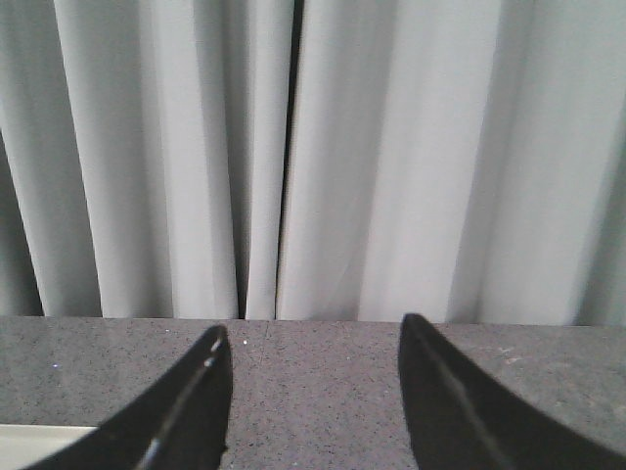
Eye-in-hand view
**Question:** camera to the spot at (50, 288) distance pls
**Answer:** 0.669 metres

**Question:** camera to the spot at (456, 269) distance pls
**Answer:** 0.638 metres

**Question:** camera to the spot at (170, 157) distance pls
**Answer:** 0.587 metres

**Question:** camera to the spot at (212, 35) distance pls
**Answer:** 0.525 metres

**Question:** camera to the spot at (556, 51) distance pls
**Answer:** 0.558 metres

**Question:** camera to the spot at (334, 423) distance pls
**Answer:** 0.500 metres

